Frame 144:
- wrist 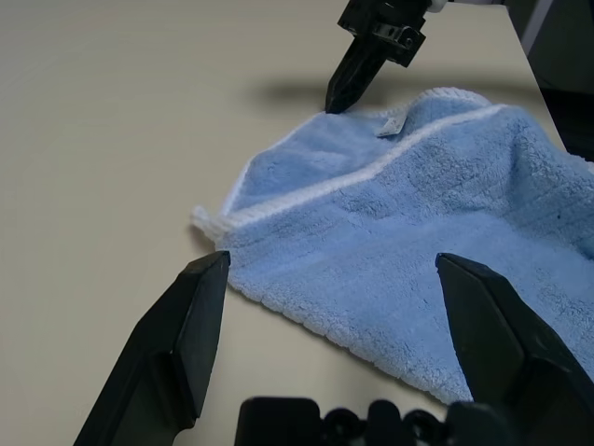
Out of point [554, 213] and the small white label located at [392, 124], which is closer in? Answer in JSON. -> {"estimate": "point [554, 213]"}
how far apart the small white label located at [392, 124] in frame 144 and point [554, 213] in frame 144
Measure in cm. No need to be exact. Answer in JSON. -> {"estimate_cm": 13}
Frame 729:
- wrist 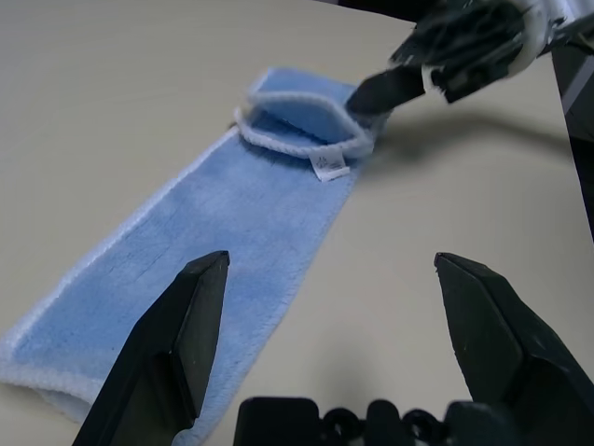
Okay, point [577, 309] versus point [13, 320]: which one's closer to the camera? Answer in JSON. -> {"estimate": "point [13, 320]"}
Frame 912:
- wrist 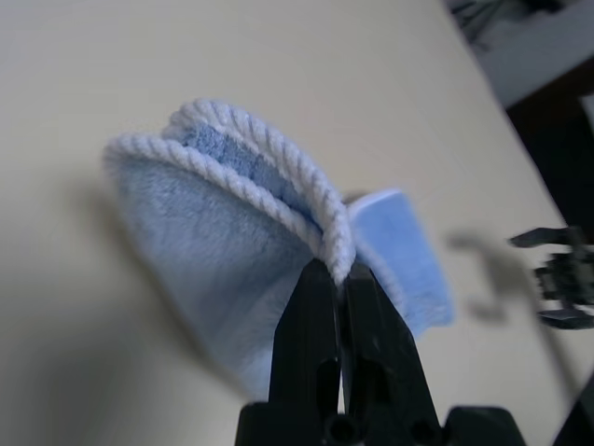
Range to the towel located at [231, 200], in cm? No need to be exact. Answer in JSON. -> {"estimate_cm": 13}
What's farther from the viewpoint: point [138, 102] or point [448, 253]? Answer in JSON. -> {"estimate": "point [448, 253]"}
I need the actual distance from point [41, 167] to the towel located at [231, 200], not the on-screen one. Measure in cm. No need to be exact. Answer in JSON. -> {"estimate_cm": 13}
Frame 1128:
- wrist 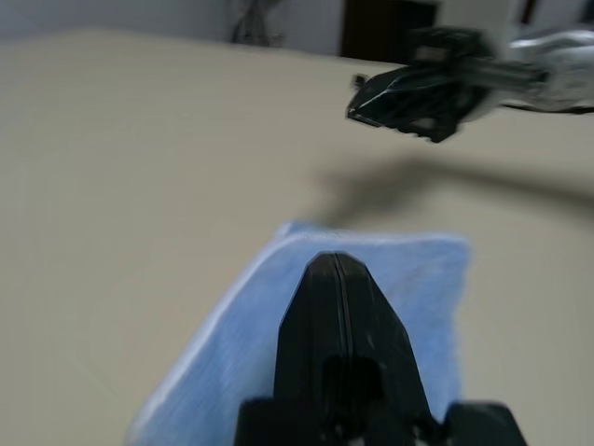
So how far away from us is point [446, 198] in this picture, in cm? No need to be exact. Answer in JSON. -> {"estimate_cm": 30}
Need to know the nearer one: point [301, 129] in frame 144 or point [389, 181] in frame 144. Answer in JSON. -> {"estimate": "point [389, 181] in frame 144"}
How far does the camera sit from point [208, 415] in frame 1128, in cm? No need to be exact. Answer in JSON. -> {"estimate_cm": 15}
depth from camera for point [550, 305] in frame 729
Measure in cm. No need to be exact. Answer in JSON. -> {"estimate_cm": 22}
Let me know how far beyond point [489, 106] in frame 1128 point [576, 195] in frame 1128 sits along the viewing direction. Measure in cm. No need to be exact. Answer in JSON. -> {"estimate_cm": 6}
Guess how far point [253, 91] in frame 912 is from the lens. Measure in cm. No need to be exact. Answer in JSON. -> {"estimate_cm": 31}
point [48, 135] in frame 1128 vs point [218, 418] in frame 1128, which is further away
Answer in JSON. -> {"estimate": "point [48, 135] in frame 1128"}
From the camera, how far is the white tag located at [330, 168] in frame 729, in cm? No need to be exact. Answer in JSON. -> {"estimate_cm": 27}
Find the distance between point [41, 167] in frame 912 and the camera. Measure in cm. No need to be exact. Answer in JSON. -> {"estimate_cm": 19}
